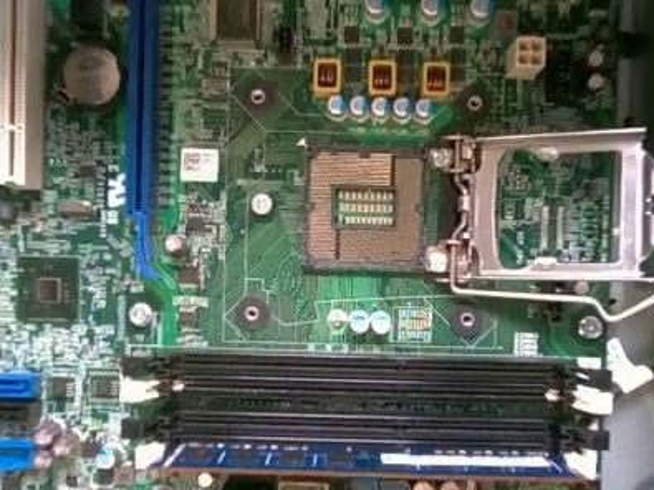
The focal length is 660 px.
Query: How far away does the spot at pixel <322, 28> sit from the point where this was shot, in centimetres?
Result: 23.3cm
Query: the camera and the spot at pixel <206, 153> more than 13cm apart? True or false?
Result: True
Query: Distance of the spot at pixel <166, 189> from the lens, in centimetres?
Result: 23.1cm
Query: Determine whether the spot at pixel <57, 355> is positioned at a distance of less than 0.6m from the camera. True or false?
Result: True
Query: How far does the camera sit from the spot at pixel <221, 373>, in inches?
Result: 8.7in
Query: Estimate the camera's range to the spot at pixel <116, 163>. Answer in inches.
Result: 9.1in
